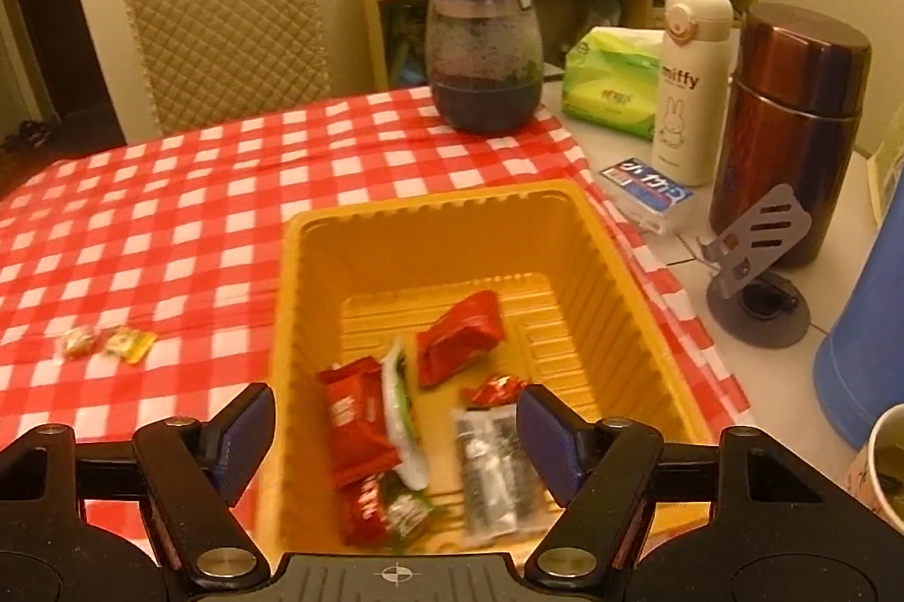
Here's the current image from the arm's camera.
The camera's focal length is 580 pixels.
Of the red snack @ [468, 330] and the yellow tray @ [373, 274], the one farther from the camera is the yellow tray.
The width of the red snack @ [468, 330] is 3.4 cm.
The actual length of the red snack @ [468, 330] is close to 6.3 cm.
